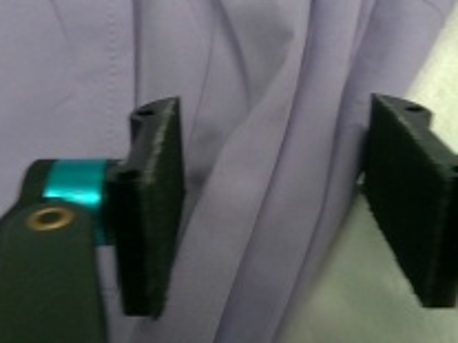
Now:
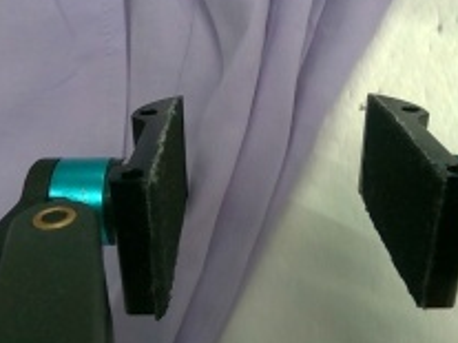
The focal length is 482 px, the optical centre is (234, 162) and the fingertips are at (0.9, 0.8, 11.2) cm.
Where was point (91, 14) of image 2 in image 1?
[95, 25]
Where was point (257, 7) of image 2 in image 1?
[294, 33]
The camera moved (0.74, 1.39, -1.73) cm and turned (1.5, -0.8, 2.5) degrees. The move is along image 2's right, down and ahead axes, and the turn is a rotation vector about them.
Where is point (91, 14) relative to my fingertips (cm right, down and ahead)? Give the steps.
In image 1: (95, 25)
Lens distortion: small
Corrected for the turn = (95, 25) rotated by (-1.5, 0.8, -2.5) degrees = (98, 45)
Disparity in y = 45 - 14 = 31 px
Pixels from centre = 45 - 162 = -117 px
Depth = (focal length * move down - pixels from centre * move ahead) / disparity = (482 * 1.39 - (-117) * (-1.73)) / 31 = (669.98 - 202.41) / 31 = 467.57 / 31 = 15.1 cm
Right of the camera = (x - centre x) * depth / focal length = (91 - 234) * 15.1 / 482 = -4.5 cm
Down from the camera = (y - centre y) * depth / focal length = (14 - 162) * 15.1 / 482 = -4.6 cm
Offset = (right, down, depth) - fingertips = (-4.5, -4.6, 15.1) - (0.9, 0.8, 11.2) = (-5.4, -5.4, 3.9) cm
If I closed now, would that point be between the fingertips? no
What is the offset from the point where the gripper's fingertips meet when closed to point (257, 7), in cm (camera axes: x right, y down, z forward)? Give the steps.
In image 1: (294, 33)
Lens distortion: small
Corrected for the turn = (294, 33) rotated by (-1.5, 0.8, -2.5) degrees = (295, 44)
Disparity in x = 295 - 257 = 38 px
Pixels from centre = 295 - 234 = 61 px
Depth = (focal length * move right - pixels from centre * move ahead) / disparity = (482 * 0.74 - 61 * (-1.73)) / 38 = (356.68 - (-105.53)) / 38 = 462.21 / 38 = 12.2 cm
Right of the camera = (x - centre x) * depth / focal length = (257 - 234) * 12.2 / 482 = 0.6 cm
Down from the camera = (y - centre y) * depth / focal length = (7 - 162) * 12.2 / 482 = -3.9 cm
Offset = (right, down, depth) - fingertips = (0.6, -3.9, 12.2) - (0.9, 0.8, 11.2) = (-0.3, -4.7, 1.0) cm
If I closed now, would that point be between the fingertips? no
